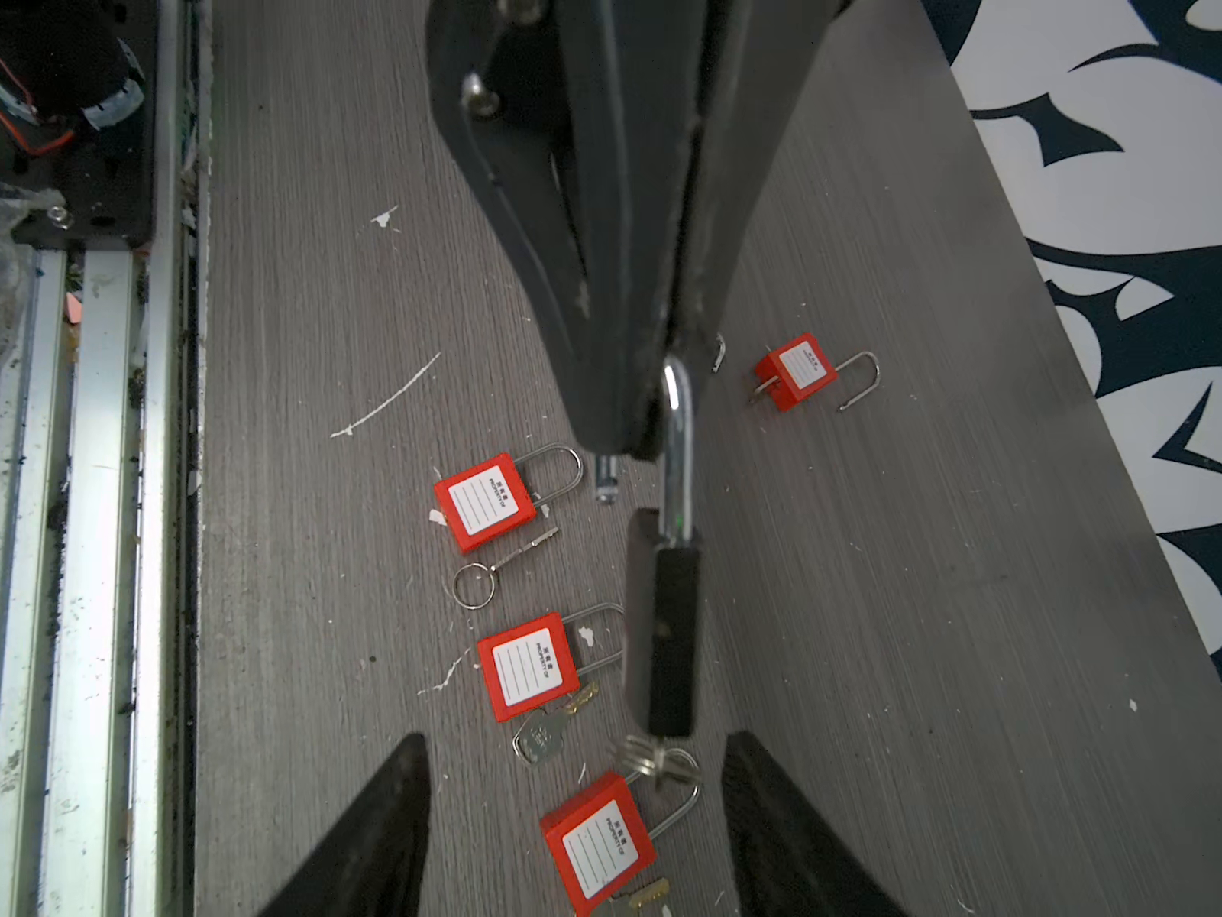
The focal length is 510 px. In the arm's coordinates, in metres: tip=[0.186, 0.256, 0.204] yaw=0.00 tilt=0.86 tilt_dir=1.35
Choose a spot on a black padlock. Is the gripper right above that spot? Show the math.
Black padlock: pixel (664, 627)
Spot straight below the gripper: (491, 702)
Gap right in the image: about 0.007 m
Gap up in the image: about 0.019 m
Image right, in the arm's axes = (cos(yaw), sin(yaw)) = (cos(0.00), sin(0.00)) = (1.000, 0.000)
Image up, in the arm's axes = (-sin(yaw), cos(yaw)) = (0.000, 1.000)
Move = gap right * image right + gap up * image up = 0.007 * (1.000, 0.000) + 0.019 * (0.000, 1.000) = (0.007, 0.019) m
Goal = tip + move = (0.186, 0.256) + (0.007, 0.019) = (0.193, 0.275) m
Distance to move = sqrt(0.007^2 + 0.019^2) = 0.02025 m
Lined up (within 0.02 m)? 0.02025 >= 0.02, so no
